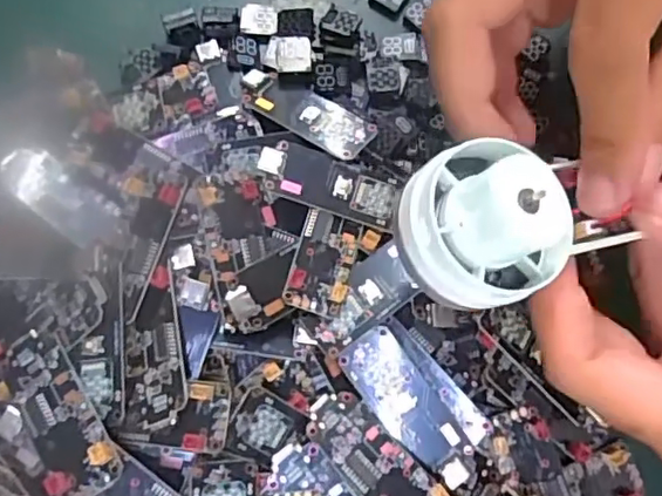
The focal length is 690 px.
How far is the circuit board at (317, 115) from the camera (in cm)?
23.9
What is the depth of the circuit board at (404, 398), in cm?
21.0
